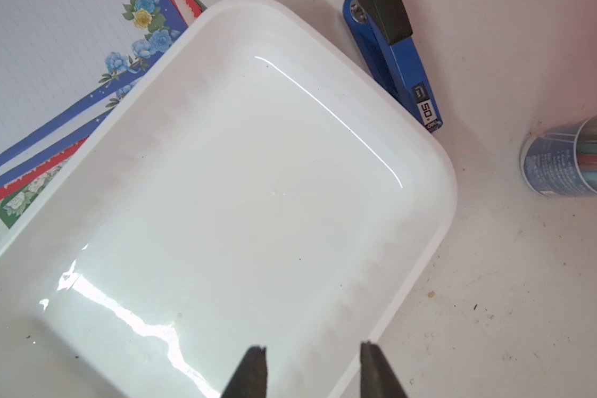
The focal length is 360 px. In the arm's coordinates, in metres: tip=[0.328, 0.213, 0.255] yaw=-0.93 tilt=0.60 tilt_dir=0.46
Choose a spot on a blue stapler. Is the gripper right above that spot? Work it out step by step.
Blue stapler: pixel (374, 14)
Going straight down, the gripper lands at: (285, 255)
Gap right in the picture ≈ 0.071 m
Gap up in the picture ≈ 0.198 m
Picture right, in the arm's axes = (cos(yaw), sin(yaw)) = (cos(-0.93), sin(-0.93)) = (0.598, -0.802)
Picture up, in the arm's axes = (-sin(yaw), cos(yaw)) = (0.802, 0.598)
Move = gap right * picture right + gap up * picture up = 0.071 * (0.598, -0.802) + 0.198 * (0.802, 0.598) = (0.201, 0.061) m
Target = tip + move = (0.328, 0.213) + (0.201, 0.061) = (0.529, 0.274) m
Length of the move = sqrt(0.201^2 + 0.061^2) = 0.210 m
Lined up (within 0.02 m)? 0.210 >= 0.02, so no
